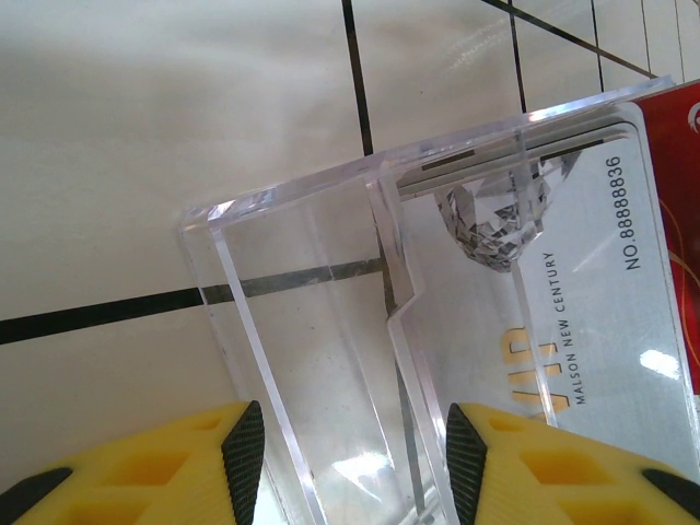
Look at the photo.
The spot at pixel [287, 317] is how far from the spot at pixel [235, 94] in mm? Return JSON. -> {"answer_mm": 56}
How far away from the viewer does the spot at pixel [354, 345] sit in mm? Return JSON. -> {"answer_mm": 122}
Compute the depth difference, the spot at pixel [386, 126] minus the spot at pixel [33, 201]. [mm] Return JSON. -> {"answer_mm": 59}
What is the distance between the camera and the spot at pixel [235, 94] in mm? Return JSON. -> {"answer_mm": 103}
